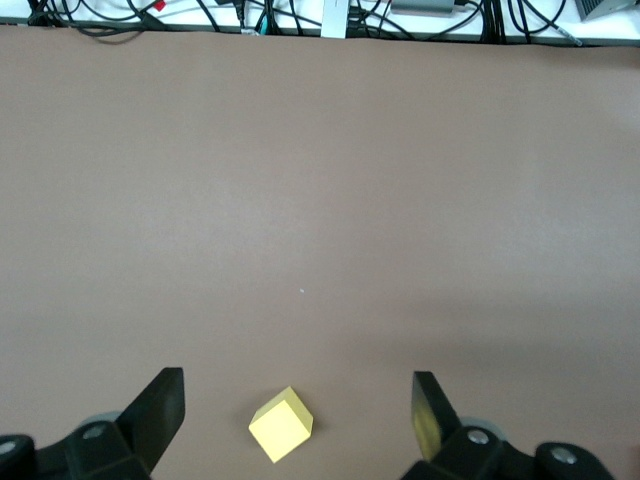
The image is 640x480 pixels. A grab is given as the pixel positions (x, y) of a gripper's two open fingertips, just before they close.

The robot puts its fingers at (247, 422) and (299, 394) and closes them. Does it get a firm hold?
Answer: Yes

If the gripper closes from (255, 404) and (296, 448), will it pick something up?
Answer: Yes

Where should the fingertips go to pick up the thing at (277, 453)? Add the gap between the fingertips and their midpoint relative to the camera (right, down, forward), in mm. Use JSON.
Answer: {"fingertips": [[254, 407], [313, 428]], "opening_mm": 90, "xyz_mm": [-56, 250, 555]}

